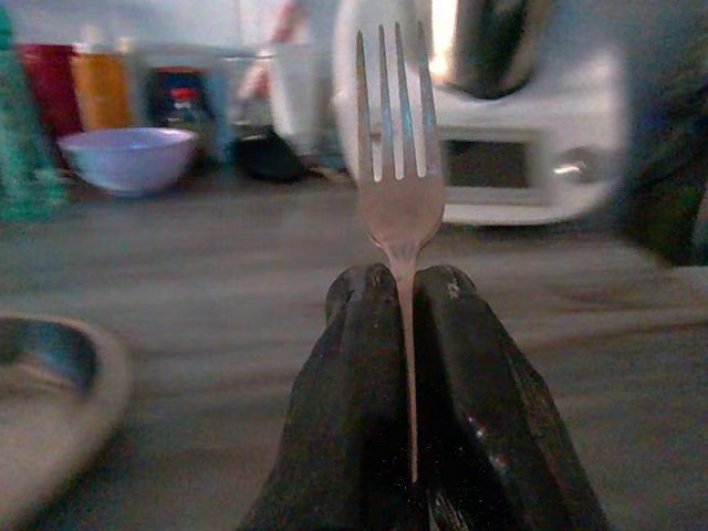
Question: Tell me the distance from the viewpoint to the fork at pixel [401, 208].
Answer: around 0.112 meters

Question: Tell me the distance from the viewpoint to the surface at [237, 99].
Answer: around 0.599 meters

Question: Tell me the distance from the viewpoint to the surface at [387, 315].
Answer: around 0.074 meters

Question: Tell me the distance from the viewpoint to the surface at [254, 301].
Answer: around 0.290 meters

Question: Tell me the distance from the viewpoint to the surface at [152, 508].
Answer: around 0.155 meters

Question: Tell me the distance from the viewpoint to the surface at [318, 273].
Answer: around 0.329 meters

